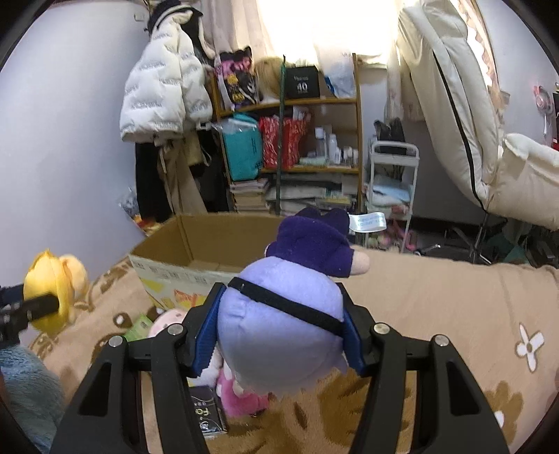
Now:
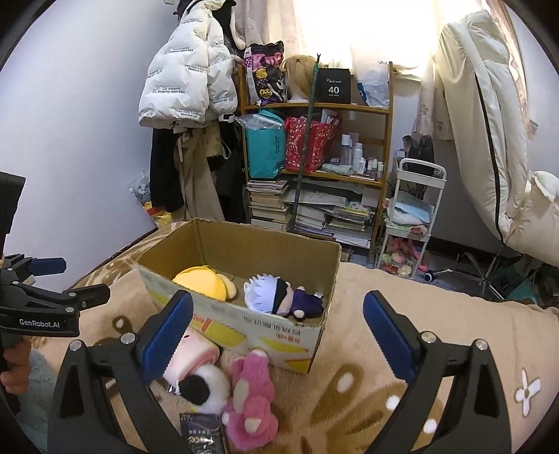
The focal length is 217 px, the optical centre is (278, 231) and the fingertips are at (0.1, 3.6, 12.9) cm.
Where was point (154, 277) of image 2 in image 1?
[144, 263]
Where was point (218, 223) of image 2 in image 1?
[201, 216]
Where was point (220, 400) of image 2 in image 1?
[212, 369]
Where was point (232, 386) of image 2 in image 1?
[223, 358]
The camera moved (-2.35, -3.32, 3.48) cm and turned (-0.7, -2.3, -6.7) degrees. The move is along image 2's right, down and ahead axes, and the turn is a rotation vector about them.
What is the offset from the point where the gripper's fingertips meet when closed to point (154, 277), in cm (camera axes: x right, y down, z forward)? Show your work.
Same point in image 1: (144, 263)
Lens distortion: too large to triangulate
Estimated depth ≈ 22.2 cm
Right of the camera ≈ -14.7 cm
Down from the camera ≈ 5.4 cm
Offset = (right, down, depth) - fingertips = (-14.7, 5.4, 22.2) - (0.1, 3.6, 12.9) = (-14.8, 1.8, 9.3) cm
Between the fingers? no
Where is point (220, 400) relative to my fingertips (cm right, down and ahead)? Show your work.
Same point in image 1: (212, 369)
Lens distortion: too large to triangulate
Estimated depth ≈ 16.8 cm
Right of the camera ≈ -6.0 cm
Down from the camera ≈ 17.5 cm
Offset = (right, down, depth) - fingertips = (-6.0, 17.5, 16.8) - (0.1, 3.6, 12.9) = (-6.1, 13.9, 3.9) cm
Between the fingers? no
